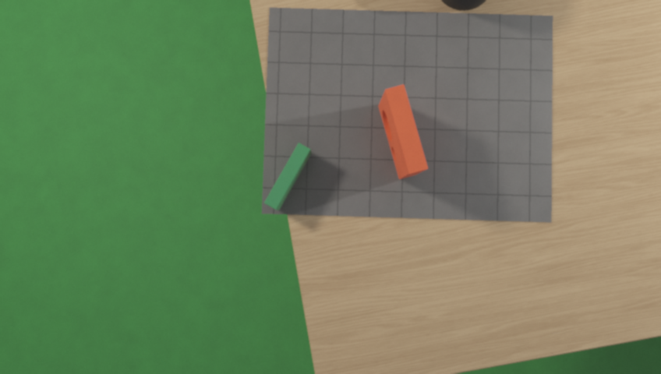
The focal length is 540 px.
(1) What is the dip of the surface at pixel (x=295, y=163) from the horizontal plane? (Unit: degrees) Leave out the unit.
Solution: 0
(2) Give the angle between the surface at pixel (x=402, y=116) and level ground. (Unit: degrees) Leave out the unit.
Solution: 0
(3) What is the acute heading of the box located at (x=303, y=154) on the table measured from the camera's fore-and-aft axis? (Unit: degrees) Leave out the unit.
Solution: 29
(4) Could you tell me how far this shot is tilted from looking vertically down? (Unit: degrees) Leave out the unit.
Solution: 3
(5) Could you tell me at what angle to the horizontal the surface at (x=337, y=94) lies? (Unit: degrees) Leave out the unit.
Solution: 0
